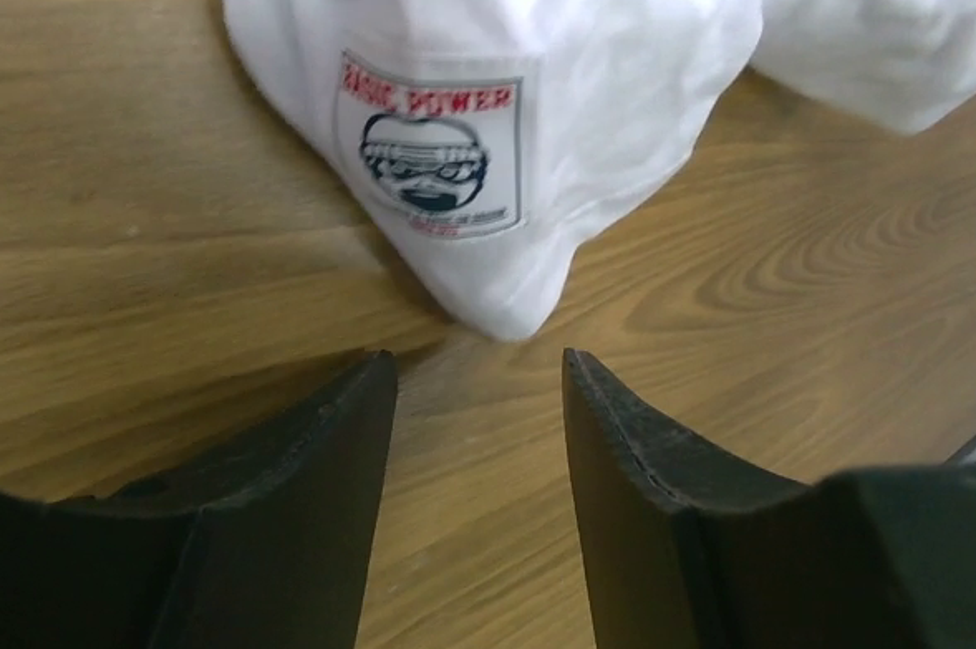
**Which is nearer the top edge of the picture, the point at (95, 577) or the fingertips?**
the fingertips

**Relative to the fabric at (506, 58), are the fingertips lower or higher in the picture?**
lower

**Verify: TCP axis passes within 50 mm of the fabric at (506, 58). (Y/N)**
N

